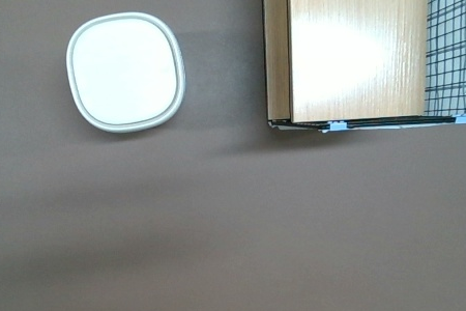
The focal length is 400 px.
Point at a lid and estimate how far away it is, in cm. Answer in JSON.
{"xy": [125, 72], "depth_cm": 45.7}
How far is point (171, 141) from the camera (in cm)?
60.5
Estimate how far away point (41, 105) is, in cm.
58.5
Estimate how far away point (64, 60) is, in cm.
57.6
